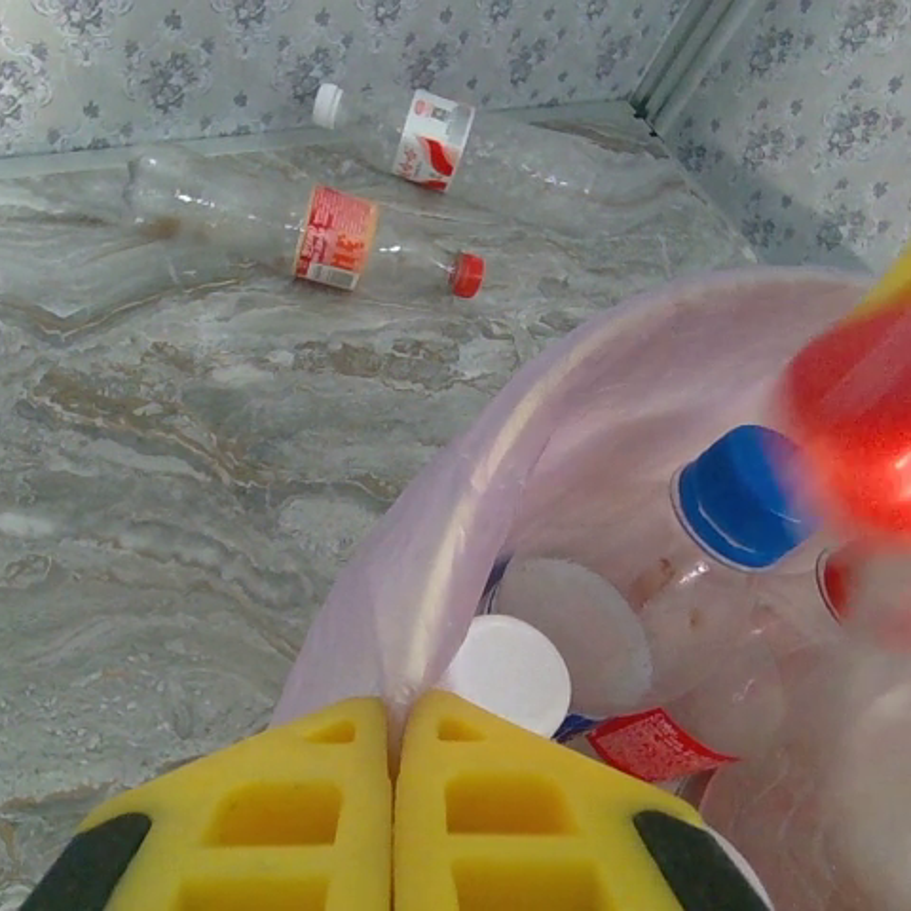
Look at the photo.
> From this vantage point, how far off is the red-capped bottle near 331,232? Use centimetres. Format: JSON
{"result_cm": 47.4}
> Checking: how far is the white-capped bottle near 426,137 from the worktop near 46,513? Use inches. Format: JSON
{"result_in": 15.2}
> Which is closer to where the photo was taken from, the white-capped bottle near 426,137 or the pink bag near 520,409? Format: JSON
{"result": "pink bag"}
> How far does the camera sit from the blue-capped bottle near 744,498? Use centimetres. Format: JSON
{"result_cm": 17.0}
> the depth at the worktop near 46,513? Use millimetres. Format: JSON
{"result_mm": 392}
